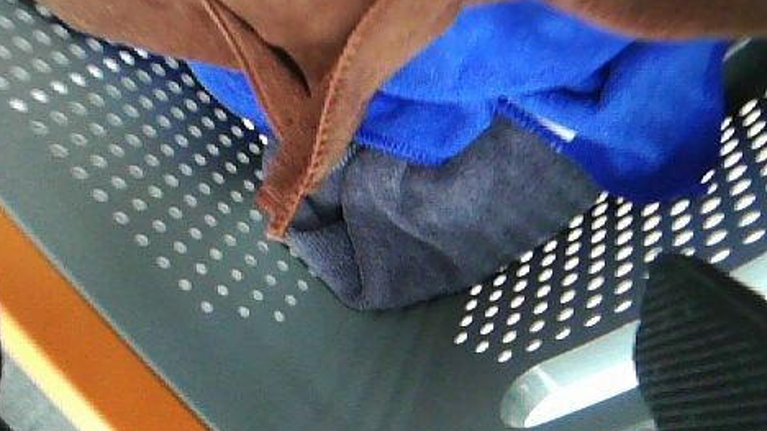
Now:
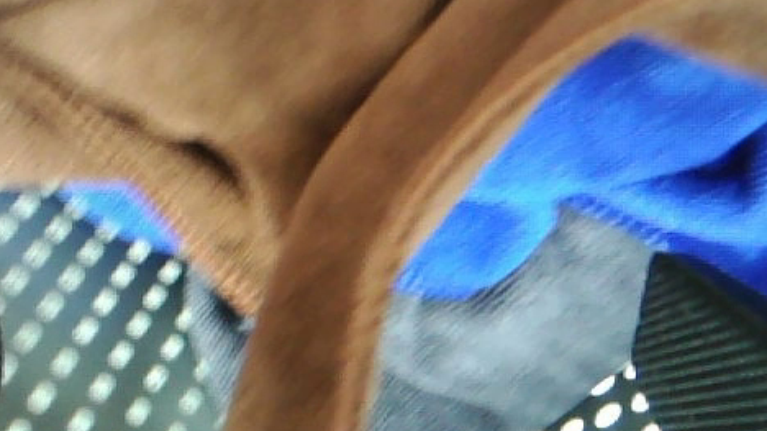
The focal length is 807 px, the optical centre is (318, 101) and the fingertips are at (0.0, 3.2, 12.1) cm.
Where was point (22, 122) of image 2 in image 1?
[190, 16]
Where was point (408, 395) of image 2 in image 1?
[394, 235]
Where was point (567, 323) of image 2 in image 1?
[498, 195]
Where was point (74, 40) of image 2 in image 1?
out of view
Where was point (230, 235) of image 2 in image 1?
[292, 116]
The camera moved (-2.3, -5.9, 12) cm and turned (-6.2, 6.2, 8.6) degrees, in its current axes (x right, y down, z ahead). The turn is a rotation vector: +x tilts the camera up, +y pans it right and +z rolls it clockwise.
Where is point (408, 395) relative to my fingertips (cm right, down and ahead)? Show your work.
In image 1: (394, 235)
Lens distortion: small
Corrected for the turn = (394, 235) rotated by (6.2, -6.2, -8.6) degrees = (319, 140)
Shift in y = 140 − 395 = -255 px
Pixels from centre = 140 − 101 = 39 px
Depth = (focal length × move down − pixels from centre × move ahead) / shift = (807 × (-5.9) − 39 × 12) / (-255) = (-4761.3 − 468) / (-255) = -5229.3 / (-255) = 20.5 cm
Right of the camera = (x − centre x) × depth / focal length = (408 − 318) × 20.5 / 807 = 2.3 cm
Down from the camera = (y − centre y) × depth / focal length = (395 − 101) × 20.5 / 807 = 7.5 cm
From the fingertips = (right, down, depth) − fingertips = (2.3, 7.5, 20.5) − (0.0, 3.2, 12.1) = (2.3, 4.3, 8.4) cm
Would closing now pinch that exact spot? no
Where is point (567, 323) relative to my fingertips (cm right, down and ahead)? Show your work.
In image 1: (498, 195)
Lens distortion: small
Corrected for the turn = (498, 195) rotated by (6.2, -6.2, -8.6) degrees = (413, 86)
Shift in y = 86 − 323 = -237 px
Pixels from centre = 86 − 101 = -15 px
Depth = (focal length × move down − pixels from centre × move ahead) / shift = (807 × (-5.9) − (-15) × 12) / (-237) = (-4761.3 − (-180)) / (-237) = -4581.3 / (-237) = 19.3 cm
Right of the camera = (x − centre x) × depth / focal length = (567 − 318) × 19.3 / 807 = 6.0 cm
Down from the camera = (y − centre y) × depth / focal length = (323 − 101) × 19.3 / 807 = 5.3 cm
From the fingertips = (right, down, depth) − fingertips = (6.0, 5.3, 19.3) − (0.0, 3.2, 12.1) = (6.0, 2.1, 7.2) cm
Would closing now pinch that exact spot? no
